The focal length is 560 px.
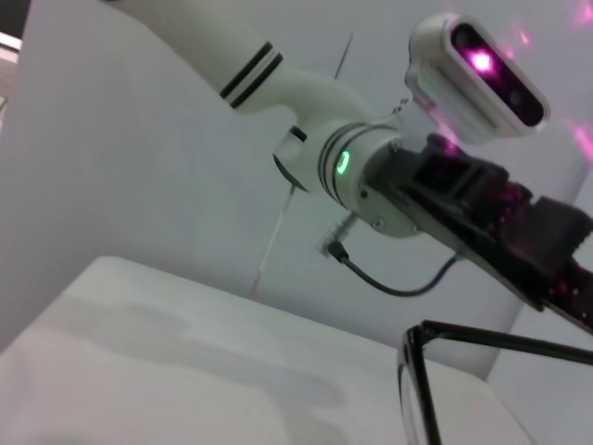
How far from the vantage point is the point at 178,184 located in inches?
30.45

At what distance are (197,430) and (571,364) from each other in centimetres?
48.1

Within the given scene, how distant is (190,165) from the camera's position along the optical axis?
0.767 meters

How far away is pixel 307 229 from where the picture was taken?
0.803 m

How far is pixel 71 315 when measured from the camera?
585 millimetres

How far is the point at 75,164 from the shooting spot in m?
0.756

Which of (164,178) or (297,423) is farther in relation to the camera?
(164,178)

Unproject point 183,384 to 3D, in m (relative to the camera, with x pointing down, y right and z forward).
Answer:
(0.153, -0.113, 0.537)

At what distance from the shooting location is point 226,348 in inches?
25.19

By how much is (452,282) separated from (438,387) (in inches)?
6.19

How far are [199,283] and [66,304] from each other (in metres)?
0.219

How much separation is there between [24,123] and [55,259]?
0.618ft

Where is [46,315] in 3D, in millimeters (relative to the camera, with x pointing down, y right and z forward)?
(92, -258, 571)

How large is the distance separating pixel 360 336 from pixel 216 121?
1.256 ft

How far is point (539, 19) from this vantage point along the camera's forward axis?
737 mm

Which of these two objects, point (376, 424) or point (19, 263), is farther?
point (19, 263)

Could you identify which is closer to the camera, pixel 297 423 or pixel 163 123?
pixel 297 423

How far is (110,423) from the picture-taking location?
1.461 ft

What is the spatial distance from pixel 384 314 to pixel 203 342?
0.319 m

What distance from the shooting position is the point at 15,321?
81.2 cm

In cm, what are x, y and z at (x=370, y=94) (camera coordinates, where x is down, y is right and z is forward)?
(-17.3, 9.0, 74.9)
